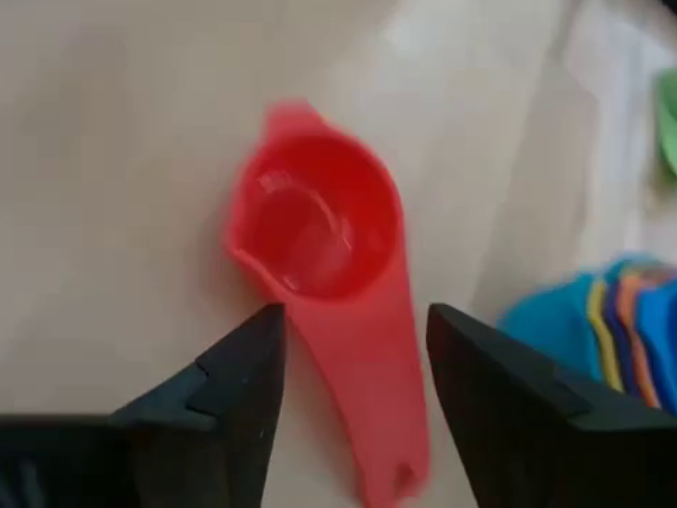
Input: How far into the scene is the point at (509, 79), counting from the camera? Roughly is fine.
Output: About 10 inches
Input: How far into the scene is the point at (274, 107), counting from the camera? Roughly is fine.
Output: About 7 inches
Input: How far into the scene is the point at (505, 442), counting from the camera? Roughly is fine.
Output: About 3 inches
Input: How far into the scene is the point at (93, 242), counting from the camera? Roughly is fine.
Output: About 5 inches
Input: How far into the scene is the point at (275, 99), counting from the camera? Roughly is fine.
Output: About 7 inches
Input: How far into the scene is the point at (10, 174), counting from the camera? Roughly is fine.
Output: About 5 inches
Input: How far away does the point at (591, 295) sit from the point where this was shot? Roughly is fine.
Output: About 6 inches
